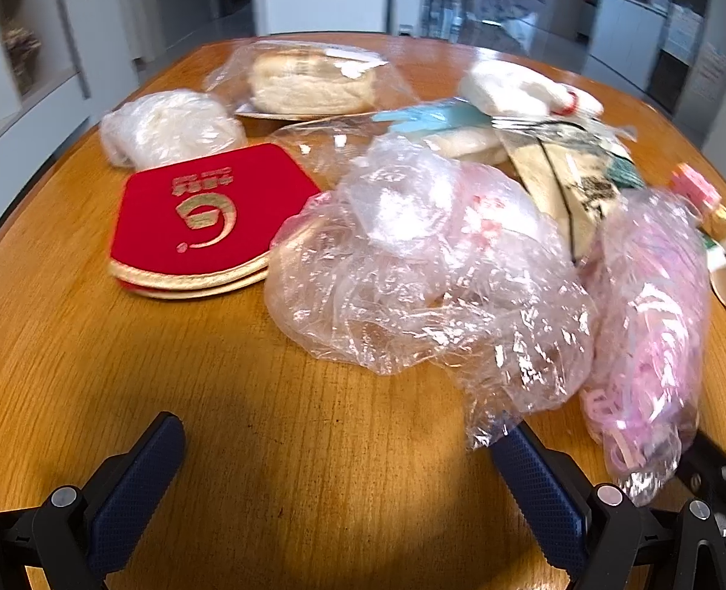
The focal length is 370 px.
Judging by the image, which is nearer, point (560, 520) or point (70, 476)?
point (560, 520)

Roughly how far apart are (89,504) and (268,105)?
224 millimetres

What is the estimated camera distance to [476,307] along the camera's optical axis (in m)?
0.10

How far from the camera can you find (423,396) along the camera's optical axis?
0.12m

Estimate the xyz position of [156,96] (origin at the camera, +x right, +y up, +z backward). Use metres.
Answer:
(-0.123, 0.125, -0.181)

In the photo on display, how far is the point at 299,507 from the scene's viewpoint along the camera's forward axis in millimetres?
96

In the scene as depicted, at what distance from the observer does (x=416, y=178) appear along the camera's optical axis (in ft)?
0.40

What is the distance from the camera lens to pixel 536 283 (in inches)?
4.14

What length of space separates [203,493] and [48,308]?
123 millimetres

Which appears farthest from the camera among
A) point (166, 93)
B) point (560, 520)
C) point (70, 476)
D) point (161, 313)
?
point (166, 93)

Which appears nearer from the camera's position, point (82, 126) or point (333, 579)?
point (333, 579)

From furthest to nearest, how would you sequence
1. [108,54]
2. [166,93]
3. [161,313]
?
1. [108,54]
2. [166,93]
3. [161,313]

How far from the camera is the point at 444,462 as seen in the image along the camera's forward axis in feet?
0.35

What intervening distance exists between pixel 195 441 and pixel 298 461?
0.04m

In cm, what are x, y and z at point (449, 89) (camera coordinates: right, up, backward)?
(8.1, 19.0, -30.3)

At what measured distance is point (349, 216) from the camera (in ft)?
0.39

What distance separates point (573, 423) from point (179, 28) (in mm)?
3485

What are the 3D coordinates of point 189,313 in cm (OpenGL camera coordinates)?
(-6.8, -0.7, -13.6)

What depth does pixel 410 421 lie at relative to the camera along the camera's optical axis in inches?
4.53

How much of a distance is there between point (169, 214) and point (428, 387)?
0.11m

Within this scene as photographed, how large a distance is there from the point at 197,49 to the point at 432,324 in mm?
557

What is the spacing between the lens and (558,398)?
0.10m

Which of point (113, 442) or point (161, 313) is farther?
point (161, 313)
